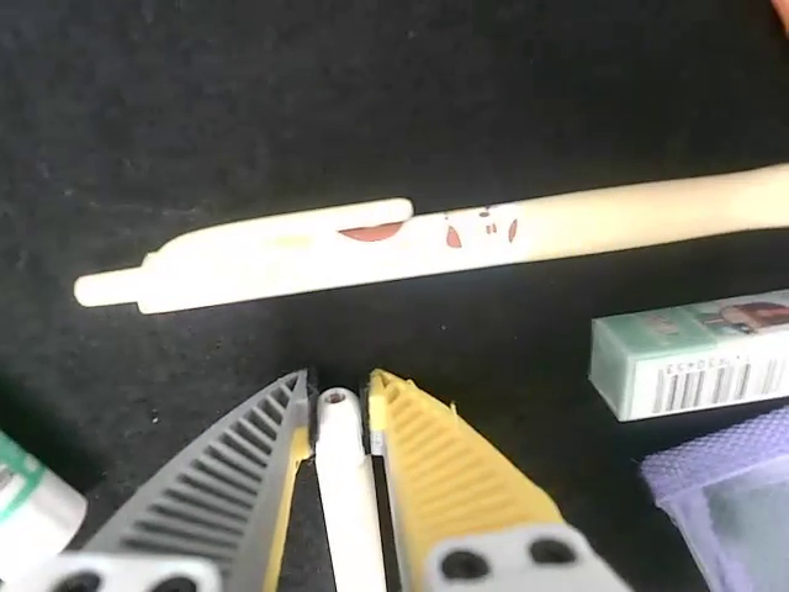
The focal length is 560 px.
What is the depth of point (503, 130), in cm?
11.7
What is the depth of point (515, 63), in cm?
11.2
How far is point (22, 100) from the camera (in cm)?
11.3
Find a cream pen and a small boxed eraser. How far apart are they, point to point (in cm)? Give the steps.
Cream pen: pixel (430, 241), depth ≈ 11.5 cm
Small boxed eraser: pixel (690, 363), depth ≈ 12.3 cm
Offset in the image plane ≈ 6.3 cm
Depth offset = 12.3 − 11.5 = 0.8 cm
Straight-line distance = √(offset in the image plane² + depth offset²) = √(6.3² + 0.8²) = 6.4 cm
